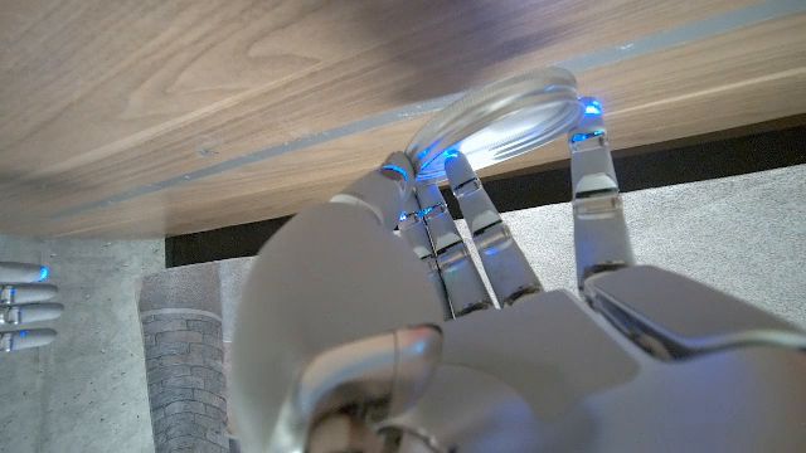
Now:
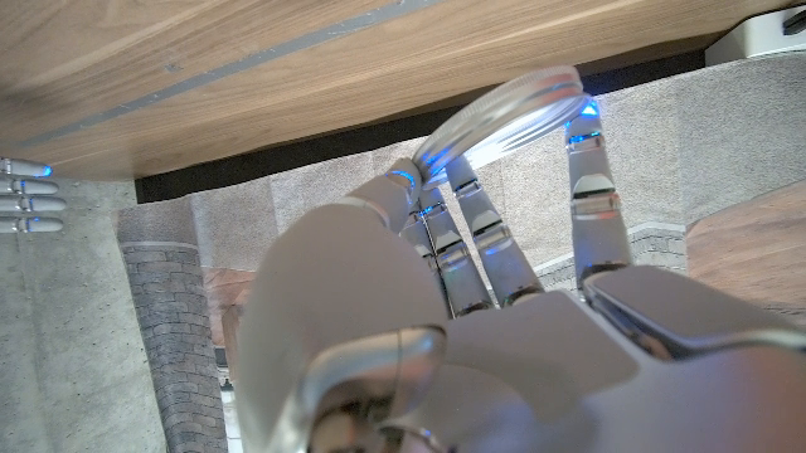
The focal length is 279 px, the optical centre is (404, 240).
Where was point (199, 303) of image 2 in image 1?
[217, 381]
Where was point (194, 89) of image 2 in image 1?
[230, 170]
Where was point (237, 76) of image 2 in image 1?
[280, 157]
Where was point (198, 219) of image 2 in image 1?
[224, 288]
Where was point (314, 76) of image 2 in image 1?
[368, 155]
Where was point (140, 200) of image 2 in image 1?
[168, 261]
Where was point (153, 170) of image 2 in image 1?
[184, 231]
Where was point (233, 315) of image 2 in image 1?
hidden
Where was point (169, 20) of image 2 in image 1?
[205, 109]
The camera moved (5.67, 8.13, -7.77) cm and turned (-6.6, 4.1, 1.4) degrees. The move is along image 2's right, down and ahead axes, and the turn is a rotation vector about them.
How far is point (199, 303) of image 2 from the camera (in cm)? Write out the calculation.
Same point in image 1: (217, 381)
Lens distortion: small, but non-square pixels can throw off triangulation
Depth: about 67.6 cm
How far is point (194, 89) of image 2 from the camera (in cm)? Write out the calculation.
Same point in image 1: (230, 170)
Lens distortion: small, but non-square pixels can throw off triangulation
Depth: about 37.5 cm
